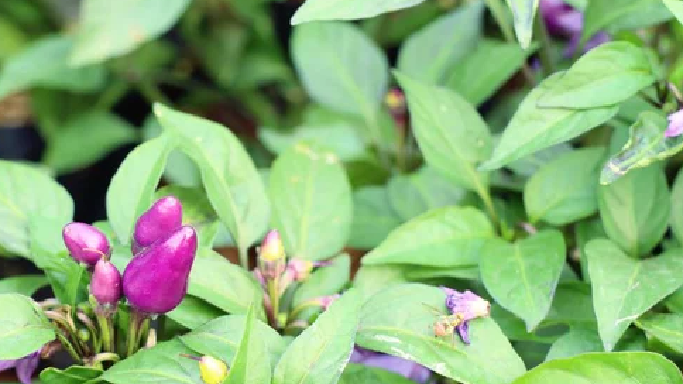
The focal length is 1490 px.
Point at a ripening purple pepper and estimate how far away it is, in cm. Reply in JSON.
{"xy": [161, 273], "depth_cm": 31.7}
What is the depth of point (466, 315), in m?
0.341
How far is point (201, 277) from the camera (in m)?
0.350
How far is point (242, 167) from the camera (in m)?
0.381
